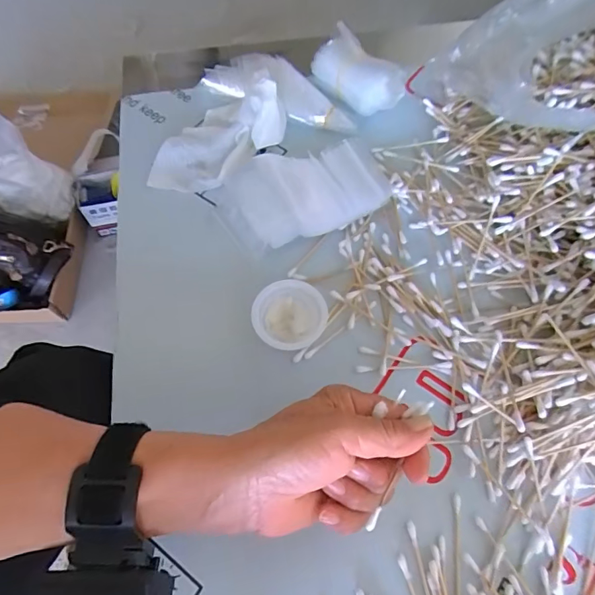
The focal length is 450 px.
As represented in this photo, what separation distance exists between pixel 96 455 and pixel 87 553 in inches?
1.95

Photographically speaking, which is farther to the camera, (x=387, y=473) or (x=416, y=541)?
(x=416, y=541)

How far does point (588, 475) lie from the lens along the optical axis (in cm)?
29.7

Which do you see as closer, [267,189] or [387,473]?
[387,473]

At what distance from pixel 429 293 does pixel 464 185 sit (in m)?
0.111

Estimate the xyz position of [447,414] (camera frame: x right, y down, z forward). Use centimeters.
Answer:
(10.8, 8.4, 32.2)

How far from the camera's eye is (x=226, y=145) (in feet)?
1.329

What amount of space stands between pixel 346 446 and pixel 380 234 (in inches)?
7.87

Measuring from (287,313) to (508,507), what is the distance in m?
0.197

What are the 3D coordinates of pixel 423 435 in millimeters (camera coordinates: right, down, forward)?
(71, 77, 252)

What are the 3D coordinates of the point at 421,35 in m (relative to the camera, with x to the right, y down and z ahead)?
(0.153, -0.324, 0.553)

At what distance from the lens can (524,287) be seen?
1.165 ft

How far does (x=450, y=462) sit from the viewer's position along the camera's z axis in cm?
31.1

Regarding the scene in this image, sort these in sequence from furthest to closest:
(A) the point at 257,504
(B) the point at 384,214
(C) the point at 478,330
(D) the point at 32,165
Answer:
1. (D) the point at 32,165
2. (B) the point at 384,214
3. (C) the point at 478,330
4. (A) the point at 257,504

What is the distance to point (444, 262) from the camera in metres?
0.365

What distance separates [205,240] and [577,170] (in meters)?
0.299

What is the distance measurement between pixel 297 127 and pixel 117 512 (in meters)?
0.349

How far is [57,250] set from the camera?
783mm

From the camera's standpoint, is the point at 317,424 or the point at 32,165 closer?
the point at 317,424

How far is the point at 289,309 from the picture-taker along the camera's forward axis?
338mm

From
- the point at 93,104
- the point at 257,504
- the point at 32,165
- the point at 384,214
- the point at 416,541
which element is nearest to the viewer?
the point at 257,504

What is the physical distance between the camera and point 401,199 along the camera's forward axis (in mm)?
395

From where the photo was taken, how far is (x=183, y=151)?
15.94 inches
